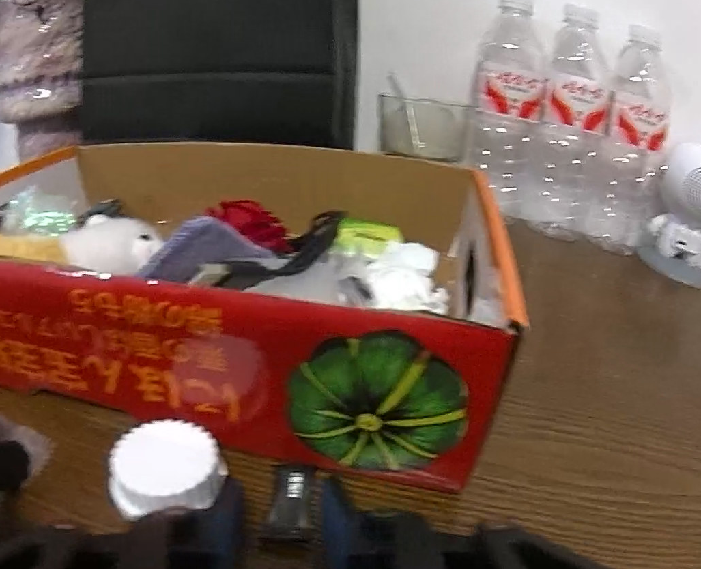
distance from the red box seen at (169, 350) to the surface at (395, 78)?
419 millimeters

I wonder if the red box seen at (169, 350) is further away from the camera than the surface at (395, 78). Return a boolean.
false

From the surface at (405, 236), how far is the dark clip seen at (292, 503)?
249 millimeters

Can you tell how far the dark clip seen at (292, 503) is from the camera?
156 millimeters

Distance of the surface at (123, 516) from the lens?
150 millimeters

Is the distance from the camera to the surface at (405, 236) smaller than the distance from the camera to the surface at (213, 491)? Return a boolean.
false

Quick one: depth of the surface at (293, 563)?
144 millimeters

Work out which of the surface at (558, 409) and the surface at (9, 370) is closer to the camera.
the surface at (9, 370)

